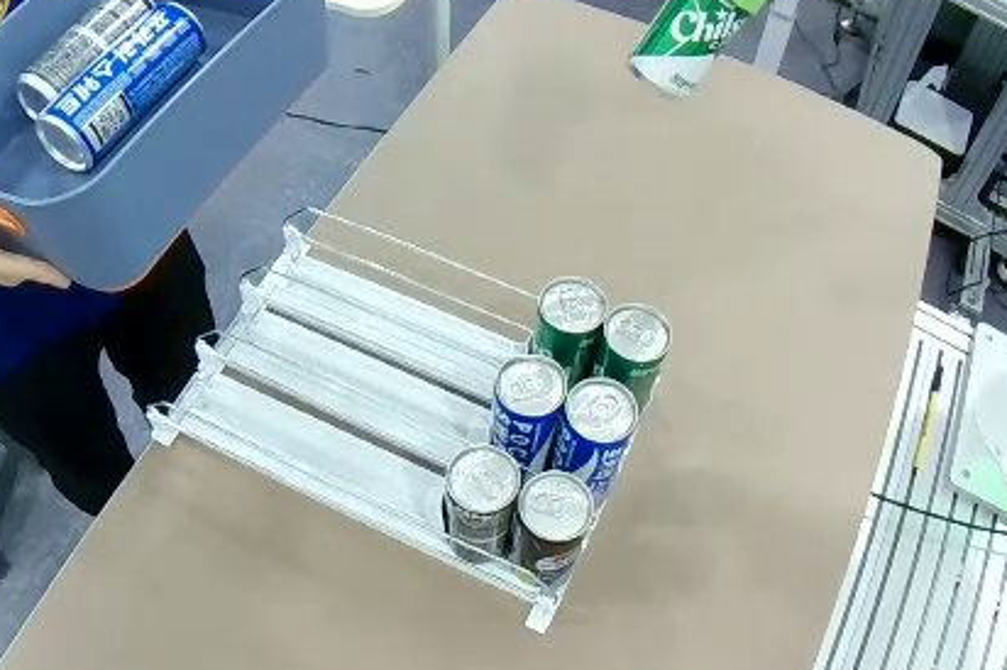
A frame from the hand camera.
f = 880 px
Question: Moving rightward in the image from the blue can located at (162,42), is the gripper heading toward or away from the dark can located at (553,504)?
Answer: toward

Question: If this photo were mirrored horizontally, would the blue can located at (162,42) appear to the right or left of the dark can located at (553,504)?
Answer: right

